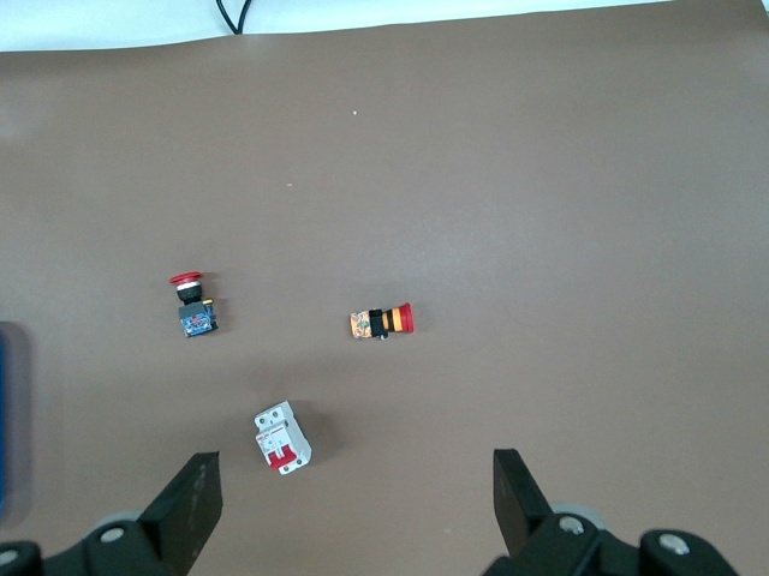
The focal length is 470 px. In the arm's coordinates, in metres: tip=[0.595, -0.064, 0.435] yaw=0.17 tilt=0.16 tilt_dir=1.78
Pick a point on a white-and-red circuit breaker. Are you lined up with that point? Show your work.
White-and-red circuit breaker: at (281, 438)
Where the gripper would land: (377, 349)
Offset right in the image ~ -0.111 m
Offset up in the image ~ -0.097 m
Image right, in the arm's axes = (cos(yaw), sin(yaw)) = (cos(0.17), sin(0.17)) = (0.986, 0.169)
Image up, in the arm's axes = (-sin(yaw), cos(yaw)) = (-0.169, 0.986)
Move = offset right * image right + offset up * image up = -0.111 * (0.986, 0.169) + (-0.097) * (-0.169, 0.986) = (-0.093, -0.114) m
Target = tip + move = (0.595, -0.064) + (-0.093, -0.114) = (0.502, -0.178) m
Length of the move = sqrt((-0.093)**2 + (-0.114)**2) = 0.147 m
Lined up (within 0.02 m)? 0.147 >= 0.02, so no
